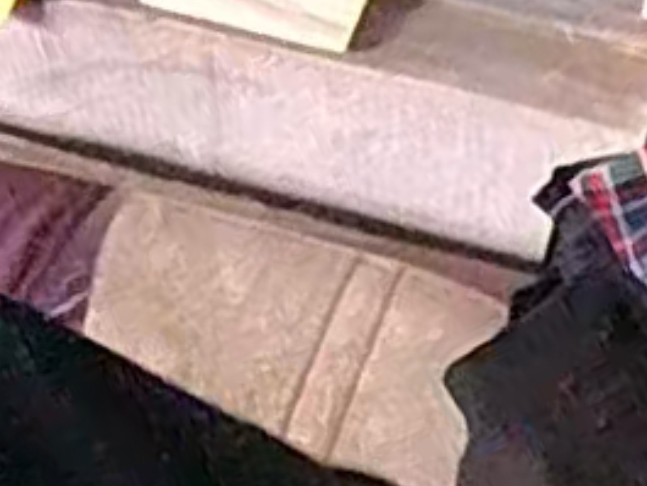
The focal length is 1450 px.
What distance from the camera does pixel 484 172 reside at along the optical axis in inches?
36.94

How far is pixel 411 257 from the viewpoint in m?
0.94

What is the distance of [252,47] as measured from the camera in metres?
0.91

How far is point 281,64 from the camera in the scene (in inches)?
36.08

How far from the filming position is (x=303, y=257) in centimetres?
91.2

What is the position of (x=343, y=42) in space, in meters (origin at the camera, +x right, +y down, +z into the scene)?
(0.012, -0.125, 0.899)

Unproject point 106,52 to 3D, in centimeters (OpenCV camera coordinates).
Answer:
(-14.4, -12.6, 94.2)

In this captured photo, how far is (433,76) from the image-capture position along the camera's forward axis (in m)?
0.90

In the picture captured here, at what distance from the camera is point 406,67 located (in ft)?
2.95

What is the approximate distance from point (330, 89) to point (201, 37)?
0.09m

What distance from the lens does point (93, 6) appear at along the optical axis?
0.93m

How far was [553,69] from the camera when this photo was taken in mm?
892

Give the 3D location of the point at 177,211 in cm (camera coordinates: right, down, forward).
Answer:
(-9.7, -2.1, 95.5)

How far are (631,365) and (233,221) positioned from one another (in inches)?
12.15
